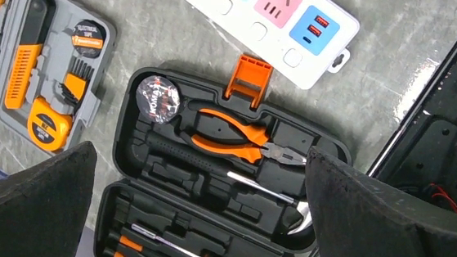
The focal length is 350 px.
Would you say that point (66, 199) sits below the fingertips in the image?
Yes.

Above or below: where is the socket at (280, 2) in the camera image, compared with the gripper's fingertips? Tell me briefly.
The socket at (280, 2) appears above the gripper's fingertips in the camera image.

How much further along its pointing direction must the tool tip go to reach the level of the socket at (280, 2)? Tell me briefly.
Around 20.2 centimeters to go.

